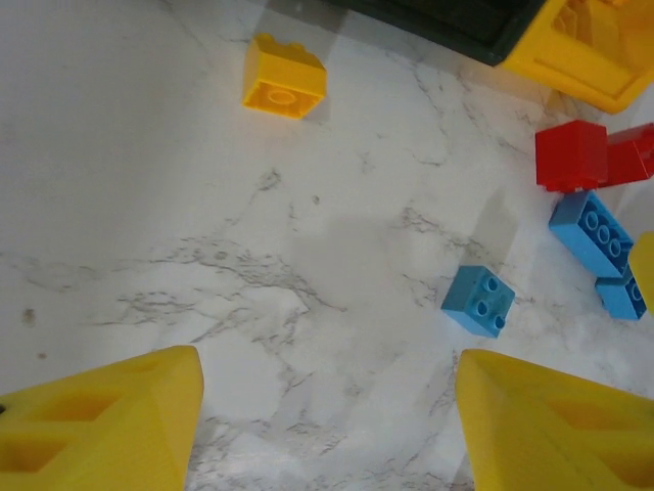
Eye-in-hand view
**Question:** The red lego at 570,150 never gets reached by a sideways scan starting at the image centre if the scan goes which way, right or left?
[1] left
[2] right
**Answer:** 1

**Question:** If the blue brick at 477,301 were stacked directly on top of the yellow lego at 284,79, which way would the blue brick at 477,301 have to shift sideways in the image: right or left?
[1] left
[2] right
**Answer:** 1

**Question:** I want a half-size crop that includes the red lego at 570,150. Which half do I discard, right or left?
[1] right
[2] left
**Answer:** 2

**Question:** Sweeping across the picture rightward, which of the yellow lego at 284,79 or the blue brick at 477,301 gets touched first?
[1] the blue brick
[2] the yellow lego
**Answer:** 2

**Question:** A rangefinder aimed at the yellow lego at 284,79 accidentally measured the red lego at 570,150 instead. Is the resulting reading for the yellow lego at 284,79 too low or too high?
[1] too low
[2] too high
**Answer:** 2

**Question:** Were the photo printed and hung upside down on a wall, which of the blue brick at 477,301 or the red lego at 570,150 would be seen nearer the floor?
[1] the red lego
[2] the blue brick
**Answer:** 1

